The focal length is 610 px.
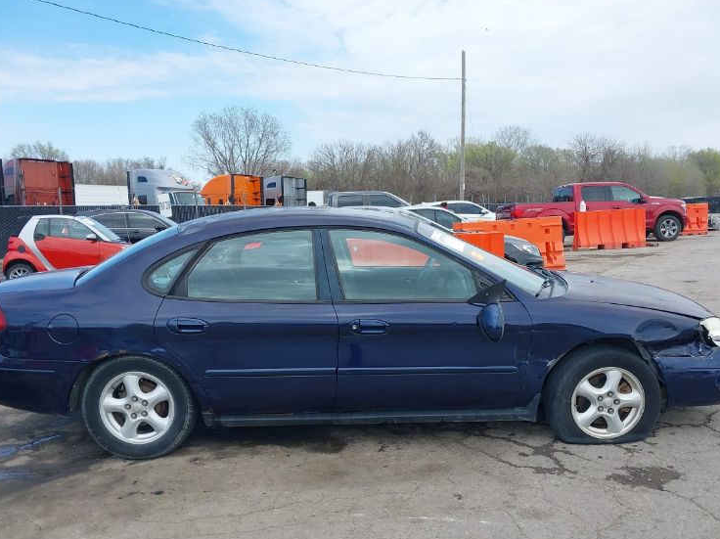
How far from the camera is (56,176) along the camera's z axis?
2494cm

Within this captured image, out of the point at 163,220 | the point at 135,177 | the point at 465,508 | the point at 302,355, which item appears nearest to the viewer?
the point at 465,508

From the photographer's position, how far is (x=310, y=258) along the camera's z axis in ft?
12.8

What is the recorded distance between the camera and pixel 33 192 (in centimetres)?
2425

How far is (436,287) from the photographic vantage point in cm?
386

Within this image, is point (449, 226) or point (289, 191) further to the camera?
point (289, 191)

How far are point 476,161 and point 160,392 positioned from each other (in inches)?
2626

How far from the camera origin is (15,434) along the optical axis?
4.37 m

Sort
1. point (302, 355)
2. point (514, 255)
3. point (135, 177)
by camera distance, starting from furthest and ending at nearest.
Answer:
point (135, 177) > point (514, 255) > point (302, 355)

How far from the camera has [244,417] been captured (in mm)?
3846

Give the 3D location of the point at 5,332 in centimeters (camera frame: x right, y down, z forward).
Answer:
(-225, 40, 386)

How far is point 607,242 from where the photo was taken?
720 inches

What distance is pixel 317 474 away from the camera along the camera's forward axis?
3.58 meters

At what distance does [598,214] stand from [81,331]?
670 inches

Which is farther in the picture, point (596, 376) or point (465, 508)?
point (596, 376)

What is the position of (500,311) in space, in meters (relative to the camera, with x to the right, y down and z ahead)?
(0.86, 0.26, 3.73)

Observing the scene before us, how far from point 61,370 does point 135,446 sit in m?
0.66

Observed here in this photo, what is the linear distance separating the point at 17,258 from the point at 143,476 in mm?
9574

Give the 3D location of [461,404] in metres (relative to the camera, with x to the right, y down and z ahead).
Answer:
(0.64, 0.85, 3.82)

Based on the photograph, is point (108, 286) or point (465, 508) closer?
point (465, 508)

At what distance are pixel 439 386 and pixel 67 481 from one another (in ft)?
7.54

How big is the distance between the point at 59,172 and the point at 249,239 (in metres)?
24.3

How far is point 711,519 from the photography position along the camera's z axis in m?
2.99
